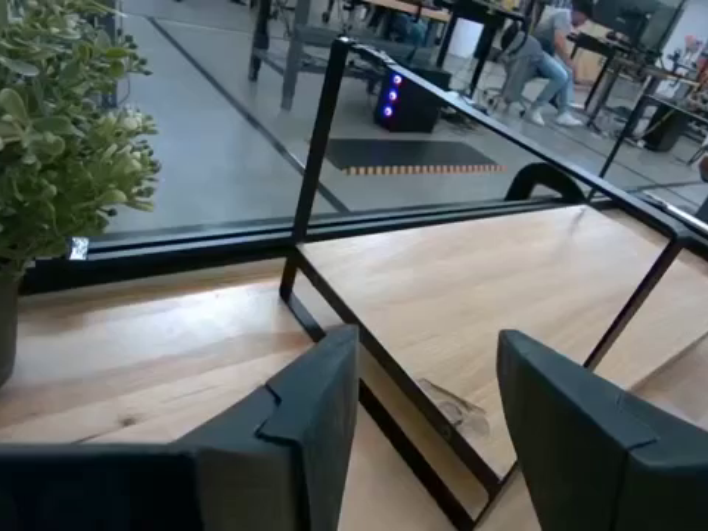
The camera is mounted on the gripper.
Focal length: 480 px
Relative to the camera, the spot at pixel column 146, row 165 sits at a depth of 21.3 cm.
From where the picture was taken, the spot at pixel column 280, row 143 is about 295.1 cm away.
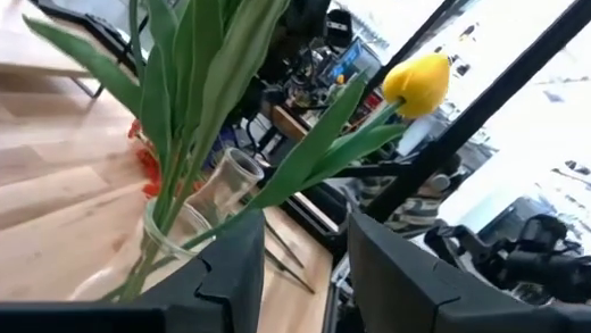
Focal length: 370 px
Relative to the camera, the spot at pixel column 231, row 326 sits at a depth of 6.8 cm.
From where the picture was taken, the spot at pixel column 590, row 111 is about 395.0 cm away.
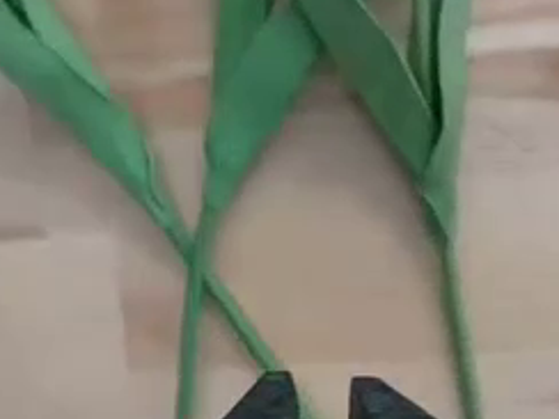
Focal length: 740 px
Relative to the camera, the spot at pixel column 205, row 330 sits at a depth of 22.6 cm.
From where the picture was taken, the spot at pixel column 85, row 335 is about 22.7 cm away.
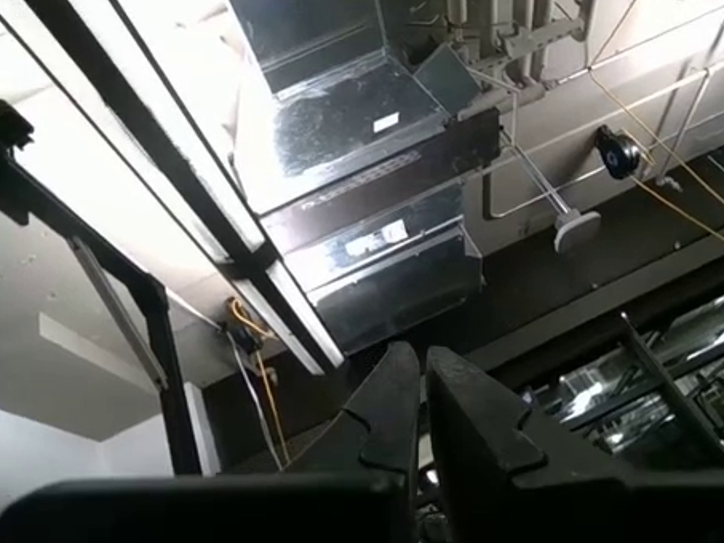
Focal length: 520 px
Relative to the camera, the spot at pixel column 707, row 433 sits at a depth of 327.3 cm.
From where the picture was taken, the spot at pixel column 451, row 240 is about 307.8 cm away.
